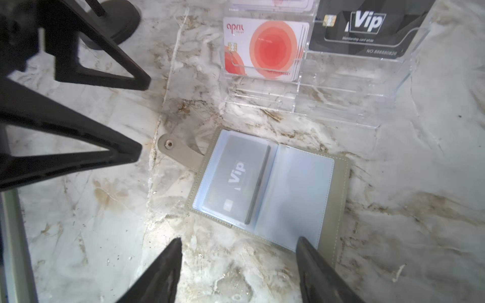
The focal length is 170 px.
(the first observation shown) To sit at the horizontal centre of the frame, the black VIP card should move left.
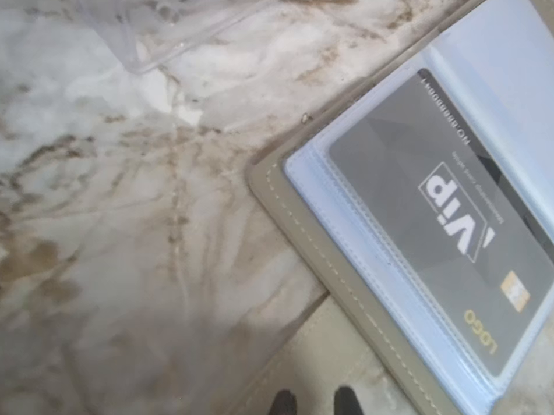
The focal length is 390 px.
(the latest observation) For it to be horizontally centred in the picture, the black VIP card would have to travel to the left.
